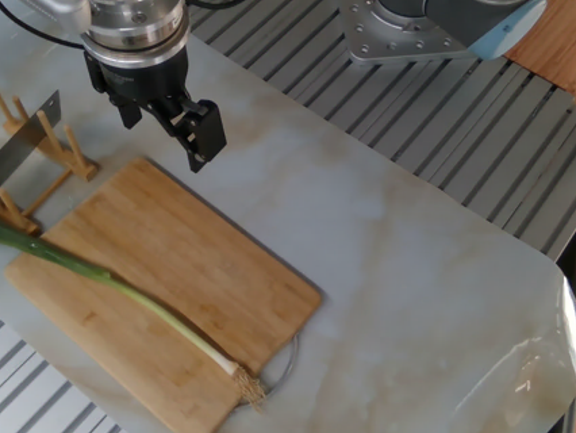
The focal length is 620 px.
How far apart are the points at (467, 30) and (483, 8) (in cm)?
4.9
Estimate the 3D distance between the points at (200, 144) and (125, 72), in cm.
9.5
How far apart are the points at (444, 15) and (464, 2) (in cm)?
5.5
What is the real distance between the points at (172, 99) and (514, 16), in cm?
53.0
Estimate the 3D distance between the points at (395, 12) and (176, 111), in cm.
56.3
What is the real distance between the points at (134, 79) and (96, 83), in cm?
12.3
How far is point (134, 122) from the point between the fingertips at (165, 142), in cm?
4.3
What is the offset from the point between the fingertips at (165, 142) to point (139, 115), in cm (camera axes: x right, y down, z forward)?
-3.0, -3.0, 1.3
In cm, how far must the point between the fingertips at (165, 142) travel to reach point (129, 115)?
4.6
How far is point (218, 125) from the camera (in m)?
0.566
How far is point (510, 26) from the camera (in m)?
0.847
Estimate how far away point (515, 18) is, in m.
0.842
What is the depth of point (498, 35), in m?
0.857
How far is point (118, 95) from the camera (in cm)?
59.1
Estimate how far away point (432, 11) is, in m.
0.923
